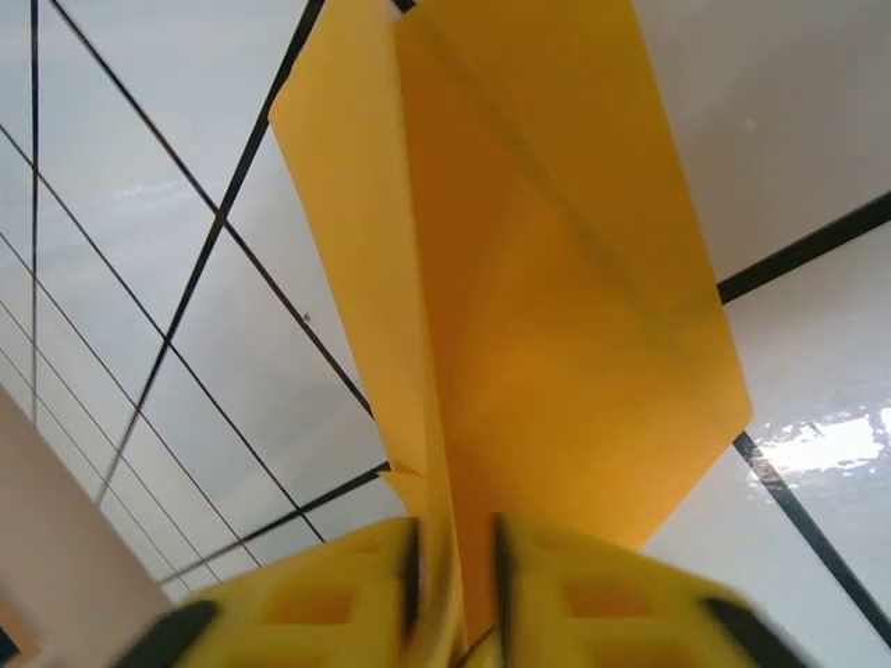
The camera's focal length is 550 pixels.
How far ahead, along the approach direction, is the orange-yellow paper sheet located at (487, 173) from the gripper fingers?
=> 1.8 in
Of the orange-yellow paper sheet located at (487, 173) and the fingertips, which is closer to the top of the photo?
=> the orange-yellow paper sheet located at (487, 173)
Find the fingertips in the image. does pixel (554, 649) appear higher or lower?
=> lower
